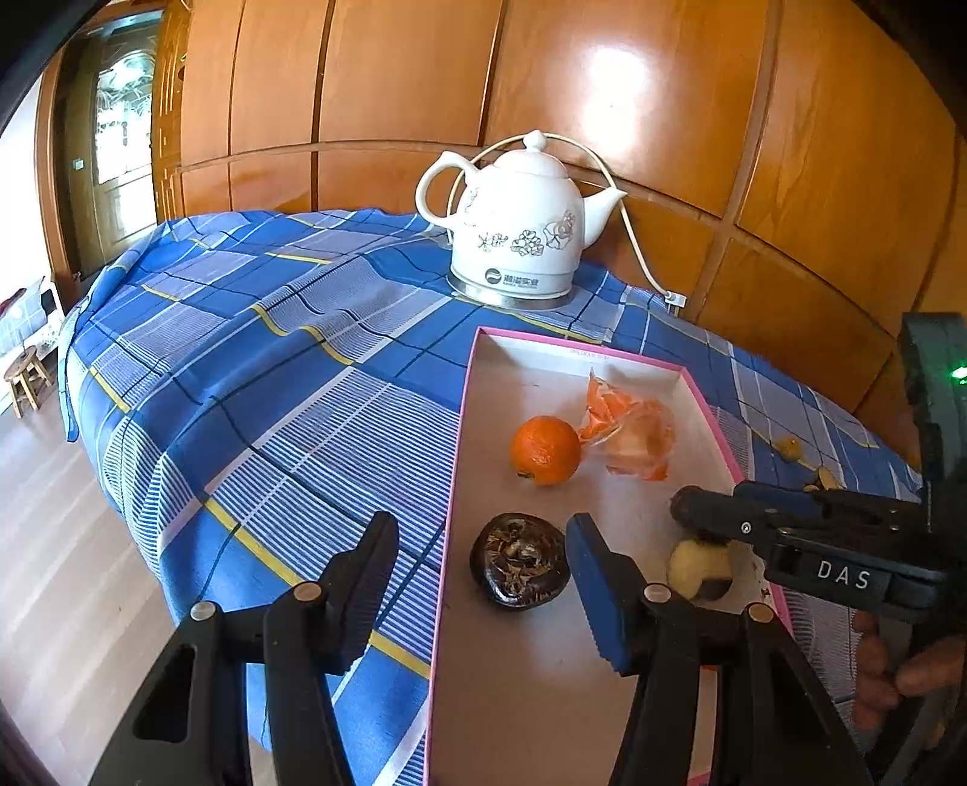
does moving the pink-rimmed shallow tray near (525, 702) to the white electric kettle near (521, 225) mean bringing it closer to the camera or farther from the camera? Farther.
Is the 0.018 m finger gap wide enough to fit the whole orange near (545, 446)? Nope.
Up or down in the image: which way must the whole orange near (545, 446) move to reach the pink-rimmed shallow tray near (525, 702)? Down.
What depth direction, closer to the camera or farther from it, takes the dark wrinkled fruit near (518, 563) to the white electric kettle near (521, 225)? Farther.
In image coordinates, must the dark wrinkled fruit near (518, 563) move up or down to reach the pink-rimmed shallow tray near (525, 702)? Down.
